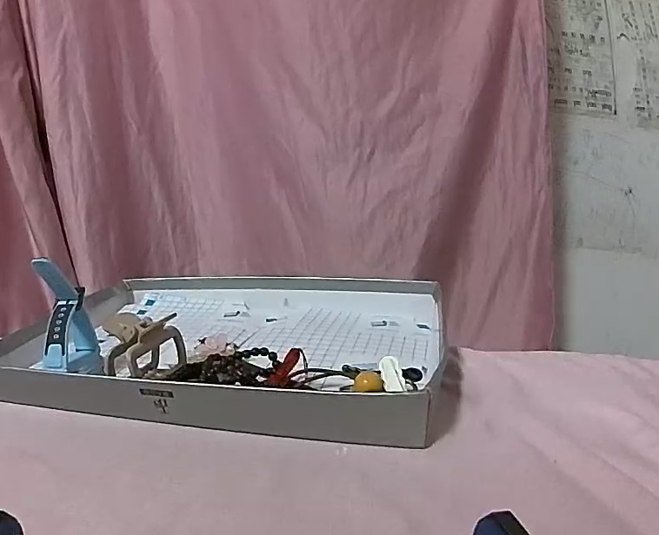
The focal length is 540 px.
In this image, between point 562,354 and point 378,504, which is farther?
point 562,354

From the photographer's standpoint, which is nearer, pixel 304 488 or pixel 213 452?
pixel 304 488

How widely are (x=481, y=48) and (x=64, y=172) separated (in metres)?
0.766

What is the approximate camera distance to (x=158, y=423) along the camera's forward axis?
1.045ft

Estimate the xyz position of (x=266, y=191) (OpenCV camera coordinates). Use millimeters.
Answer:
(-110, -138, 955)

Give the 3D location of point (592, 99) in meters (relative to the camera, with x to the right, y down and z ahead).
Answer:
(0.496, -0.330, 0.886)

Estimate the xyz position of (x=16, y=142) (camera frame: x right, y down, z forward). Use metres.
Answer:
(-0.567, -0.258, 0.858)

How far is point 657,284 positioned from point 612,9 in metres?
0.532

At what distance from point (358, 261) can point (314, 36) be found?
39.5 centimetres

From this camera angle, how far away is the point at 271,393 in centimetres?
29.3

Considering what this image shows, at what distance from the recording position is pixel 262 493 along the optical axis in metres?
0.247

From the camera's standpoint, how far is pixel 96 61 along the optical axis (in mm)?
900

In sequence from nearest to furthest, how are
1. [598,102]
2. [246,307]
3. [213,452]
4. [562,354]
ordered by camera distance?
[213,452], [562,354], [246,307], [598,102]

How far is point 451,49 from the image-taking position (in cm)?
82.8

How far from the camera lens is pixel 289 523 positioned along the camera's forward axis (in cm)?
22.4

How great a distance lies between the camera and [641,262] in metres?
0.922

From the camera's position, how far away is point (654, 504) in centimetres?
21.6

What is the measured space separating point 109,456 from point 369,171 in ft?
2.280

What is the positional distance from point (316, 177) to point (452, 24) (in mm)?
359

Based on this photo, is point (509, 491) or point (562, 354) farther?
point (562, 354)

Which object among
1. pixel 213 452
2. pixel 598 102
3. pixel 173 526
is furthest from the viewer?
pixel 598 102

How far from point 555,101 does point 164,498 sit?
0.937 m

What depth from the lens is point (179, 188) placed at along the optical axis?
1.001 metres
